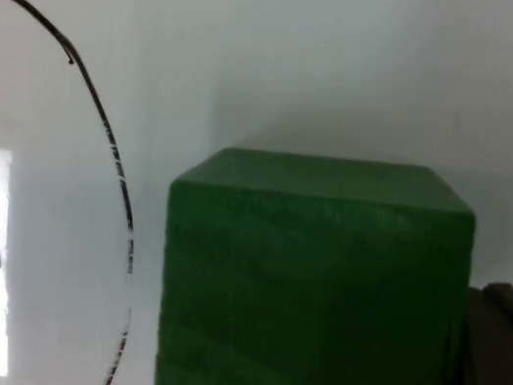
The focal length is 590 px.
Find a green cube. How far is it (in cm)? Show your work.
Location: (317, 270)
Opposite edges: (166, 264), (466, 287)
Span in the image = √((466 - 166)² + (287 - 264)²) = 301 px
True span ≈ 4.8 cm
Depth = focal length · true span / span in the image = 590 · 4.8 / 301 = 9.4 cm
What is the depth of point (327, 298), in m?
0.095
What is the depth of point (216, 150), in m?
0.149
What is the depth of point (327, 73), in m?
0.142
